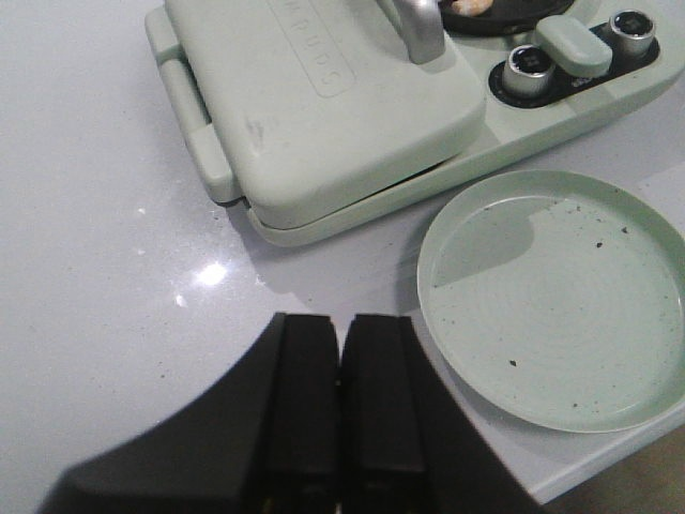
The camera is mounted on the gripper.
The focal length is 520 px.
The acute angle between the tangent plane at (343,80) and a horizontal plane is 7°.
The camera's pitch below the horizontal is 62°.
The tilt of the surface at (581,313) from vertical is 89°.
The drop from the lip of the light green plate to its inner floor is 0.014 meters.
